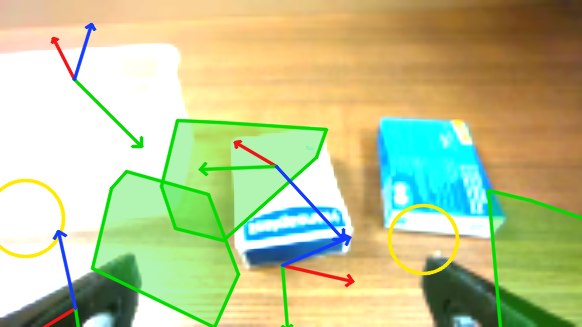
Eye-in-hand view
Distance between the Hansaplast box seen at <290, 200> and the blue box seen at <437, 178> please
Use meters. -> 0.123 meters
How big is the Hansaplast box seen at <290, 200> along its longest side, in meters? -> 0.110 meters
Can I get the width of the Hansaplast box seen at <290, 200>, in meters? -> 0.076 meters
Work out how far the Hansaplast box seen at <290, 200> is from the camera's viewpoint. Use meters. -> 0.220 meters
